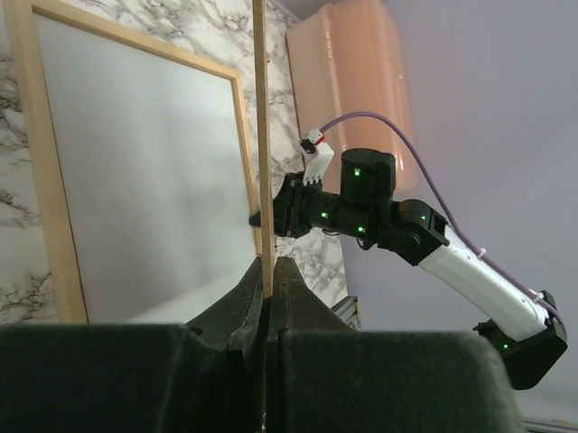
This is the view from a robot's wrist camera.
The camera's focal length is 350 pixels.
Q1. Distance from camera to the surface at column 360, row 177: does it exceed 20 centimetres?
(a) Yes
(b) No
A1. (a) Yes

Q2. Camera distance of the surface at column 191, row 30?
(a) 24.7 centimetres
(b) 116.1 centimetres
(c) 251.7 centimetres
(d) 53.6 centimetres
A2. (d) 53.6 centimetres

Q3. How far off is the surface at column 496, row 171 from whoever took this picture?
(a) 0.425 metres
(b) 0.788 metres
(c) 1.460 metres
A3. (b) 0.788 metres

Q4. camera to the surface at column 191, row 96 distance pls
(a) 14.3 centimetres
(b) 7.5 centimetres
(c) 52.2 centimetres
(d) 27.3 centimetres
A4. (c) 52.2 centimetres

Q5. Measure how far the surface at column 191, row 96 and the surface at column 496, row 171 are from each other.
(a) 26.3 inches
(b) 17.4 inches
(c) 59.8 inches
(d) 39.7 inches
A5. (a) 26.3 inches

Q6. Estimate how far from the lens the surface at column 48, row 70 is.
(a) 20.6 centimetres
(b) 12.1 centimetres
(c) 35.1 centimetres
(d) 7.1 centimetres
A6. (c) 35.1 centimetres

